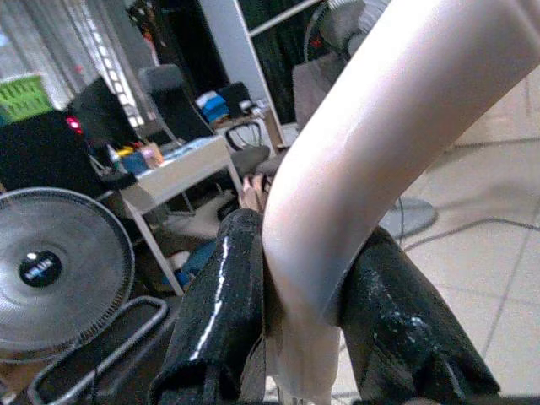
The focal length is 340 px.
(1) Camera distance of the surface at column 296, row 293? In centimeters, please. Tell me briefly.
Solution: Looking through the camera, the surface at column 296, row 293 is about 7cm away.
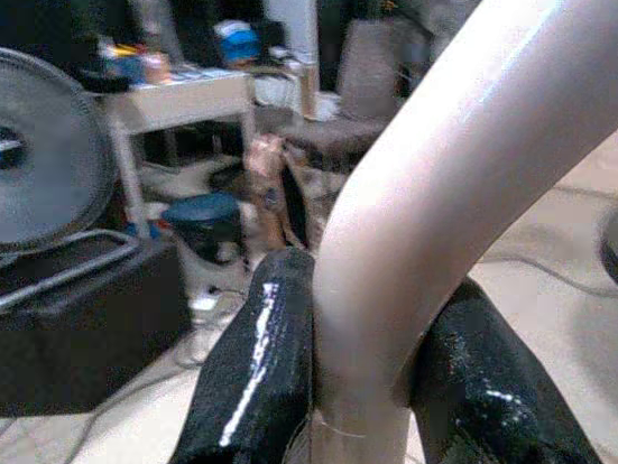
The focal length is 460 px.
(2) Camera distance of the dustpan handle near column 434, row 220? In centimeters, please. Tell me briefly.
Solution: Looking through the camera, the dustpan handle near column 434, row 220 is about 6cm away.
